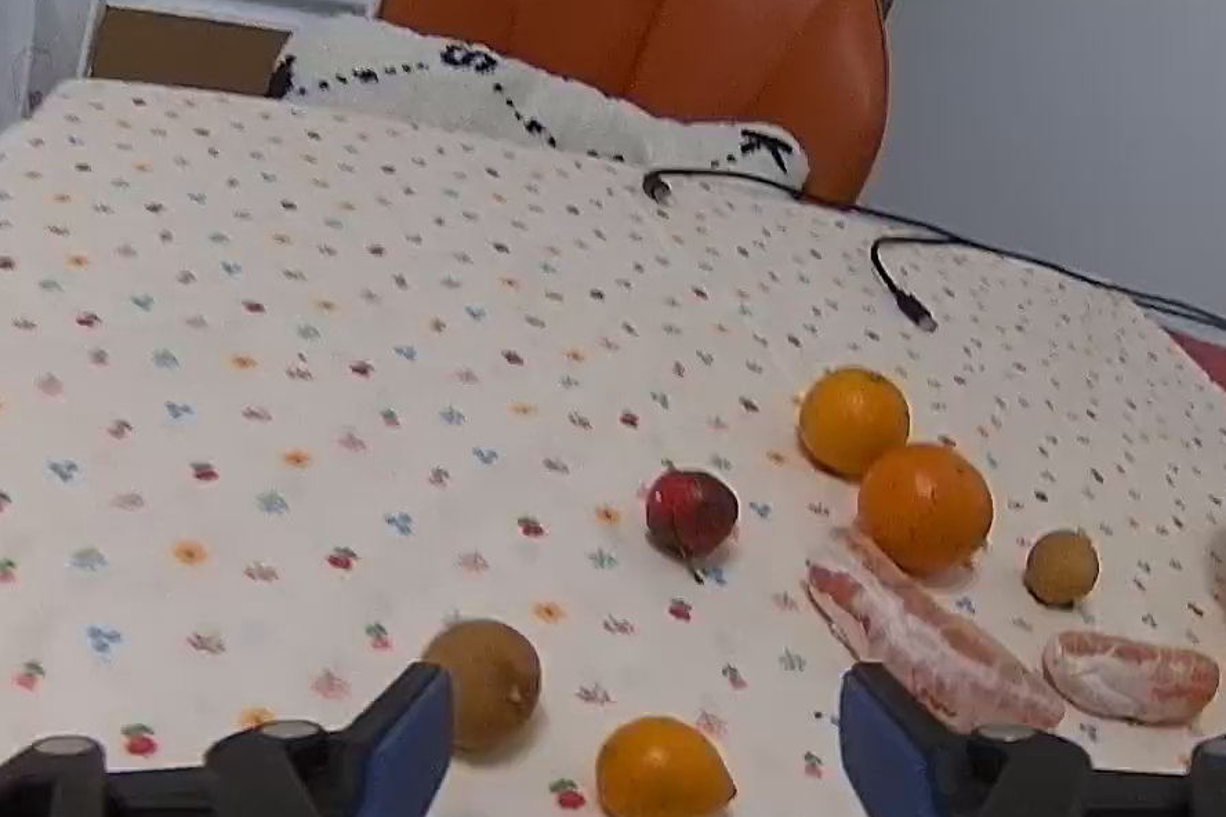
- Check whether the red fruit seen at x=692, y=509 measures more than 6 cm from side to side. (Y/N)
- N
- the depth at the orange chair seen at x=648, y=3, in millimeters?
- roughly 945 mm
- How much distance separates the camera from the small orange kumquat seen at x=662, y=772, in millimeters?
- roughly 203 mm
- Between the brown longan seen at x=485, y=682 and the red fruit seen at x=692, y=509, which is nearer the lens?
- the brown longan
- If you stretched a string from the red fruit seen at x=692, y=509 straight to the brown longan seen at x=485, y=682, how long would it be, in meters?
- roughly 0.096 m
